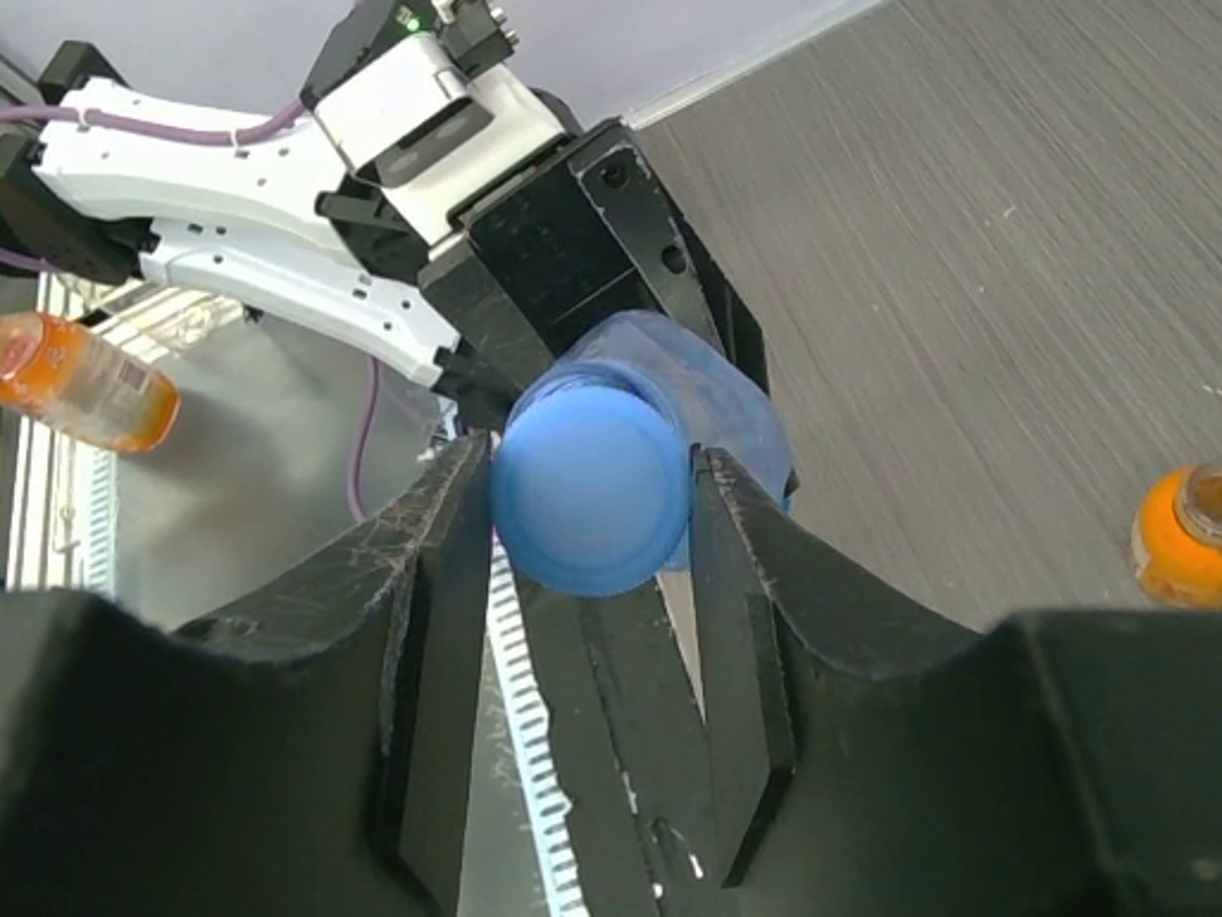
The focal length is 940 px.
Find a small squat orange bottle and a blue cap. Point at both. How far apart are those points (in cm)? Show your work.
Small squat orange bottle: at (1206, 546), depth ≈ 45.1 cm
Blue cap: at (591, 470), depth ≈ 13.7 cm
Gap across the image ≈ 30.3 cm
Depth gap = 45.1 - 13.7 = 31.4 cm
Distance = √(gap across the image² + depth gap²) = √(30.3² + 31.4²) = 43.6 cm
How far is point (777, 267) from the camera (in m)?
0.720
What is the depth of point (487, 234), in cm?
30.1
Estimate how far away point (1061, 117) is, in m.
0.691
